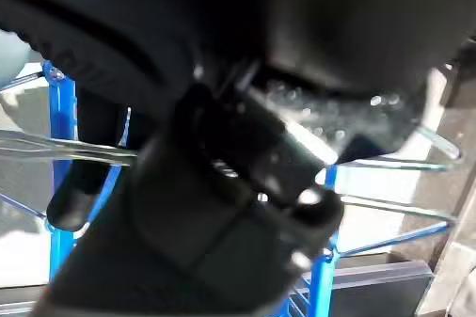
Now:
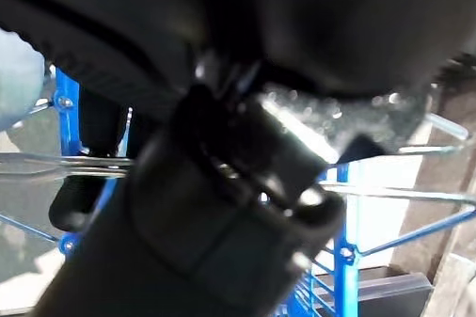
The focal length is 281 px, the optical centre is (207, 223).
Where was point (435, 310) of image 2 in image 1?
[434, 298]
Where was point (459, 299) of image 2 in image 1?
[459, 288]
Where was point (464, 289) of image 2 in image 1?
[465, 278]
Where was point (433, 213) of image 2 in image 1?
[439, 200]
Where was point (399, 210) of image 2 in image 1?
[404, 196]
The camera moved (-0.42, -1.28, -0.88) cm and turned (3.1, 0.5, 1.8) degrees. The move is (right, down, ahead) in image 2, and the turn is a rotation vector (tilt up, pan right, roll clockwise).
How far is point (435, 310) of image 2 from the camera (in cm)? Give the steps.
In image 1: (434, 298)
Lens distortion: small
With the camera's turn undone = (434, 298) rotated by (-3.1, -0.5, -1.8) degrees = (436, 307)
Shift in y = 307 - 310 = -3 px, too small to triangulate
Depth: about 83.8 cm
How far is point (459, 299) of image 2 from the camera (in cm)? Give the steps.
In image 1: (459, 288)
Lens distortion: small
With the camera's turn undone = (459, 288) rotated by (-3.1, -0.5, -1.8) degrees = (460, 296)
Shift in y = 296 - 299 = -3 px, too small to triangulate
Depth: about 86.6 cm
